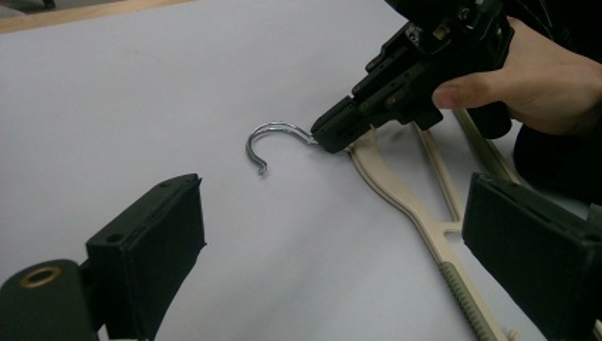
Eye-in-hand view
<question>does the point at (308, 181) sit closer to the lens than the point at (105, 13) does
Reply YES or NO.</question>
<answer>YES</answer>
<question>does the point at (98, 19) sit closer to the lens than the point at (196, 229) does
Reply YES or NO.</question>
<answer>NO</answer>
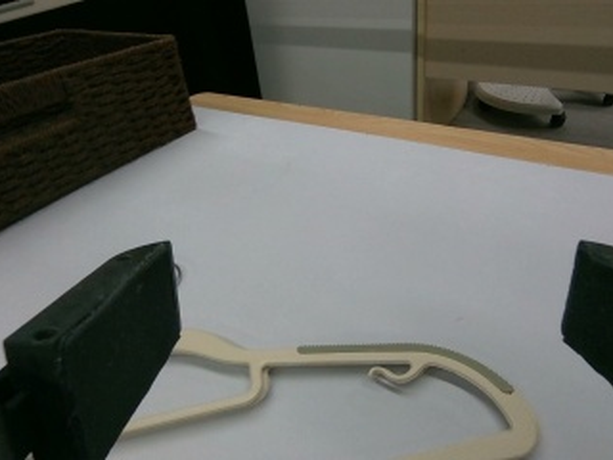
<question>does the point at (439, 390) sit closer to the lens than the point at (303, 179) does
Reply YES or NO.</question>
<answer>YES</answer>
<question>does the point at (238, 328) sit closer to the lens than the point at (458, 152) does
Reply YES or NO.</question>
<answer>YES</answer>
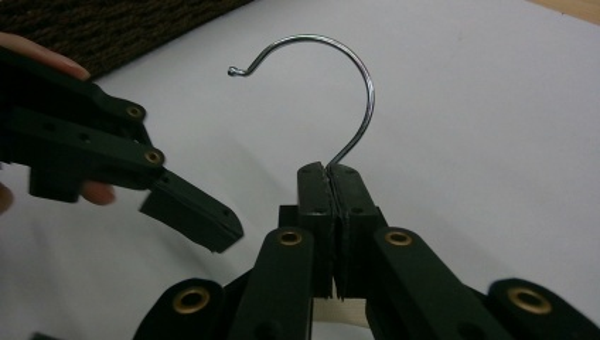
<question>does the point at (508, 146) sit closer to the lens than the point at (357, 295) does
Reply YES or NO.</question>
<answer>NO</answer>
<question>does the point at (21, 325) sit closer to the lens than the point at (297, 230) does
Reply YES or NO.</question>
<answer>NO</answer>
